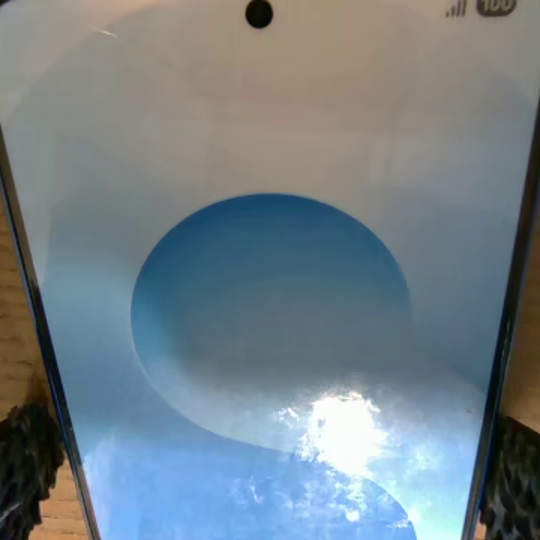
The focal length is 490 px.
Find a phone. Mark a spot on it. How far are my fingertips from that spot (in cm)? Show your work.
Where the fingertips would meet: at (260, 443), depth ~ 9.5 cm
Phone: at (269, 155), depth ~ 6.5 cm
Ahead = object depth - fingertip depth = 6.5 - 9.5 = -3.0 cm
Right of the fingertips ~ 0.2 cm
Down from the fingertips ~ -4.9 cm
Distance = sqrt(ahead**2 + right**2 + down**2) = sqrt((-3.0)**2 + 0.2**2 + (-4.9)**2) = 5.7 cm
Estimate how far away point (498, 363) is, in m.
0.078
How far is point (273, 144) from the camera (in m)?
0.064
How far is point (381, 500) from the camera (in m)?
0.090
